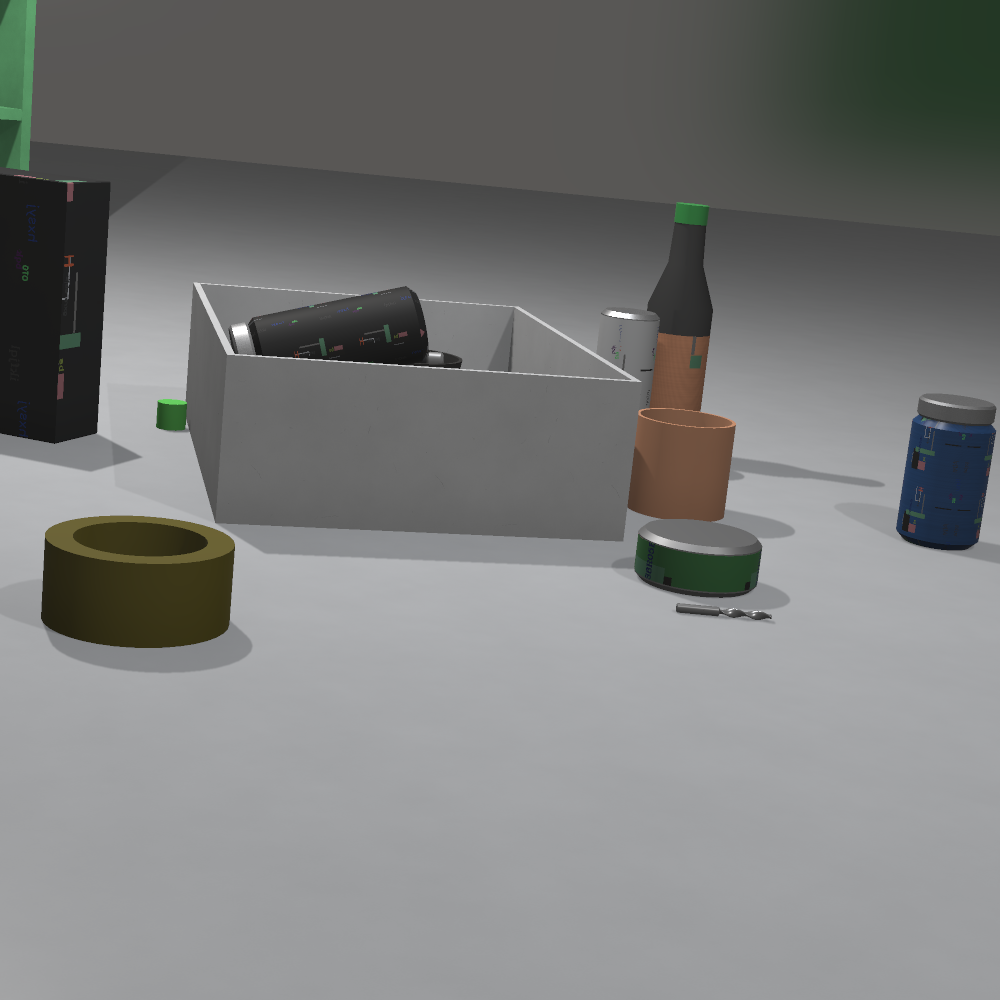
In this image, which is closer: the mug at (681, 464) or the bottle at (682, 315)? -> The mug
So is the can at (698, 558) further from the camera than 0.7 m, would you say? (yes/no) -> Yes
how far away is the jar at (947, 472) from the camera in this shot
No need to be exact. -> 1.4 m
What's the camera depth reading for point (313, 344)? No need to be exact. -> 1.5 m
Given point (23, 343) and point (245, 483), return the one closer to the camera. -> Point (245, 483)
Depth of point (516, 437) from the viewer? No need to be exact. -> 1.3 m
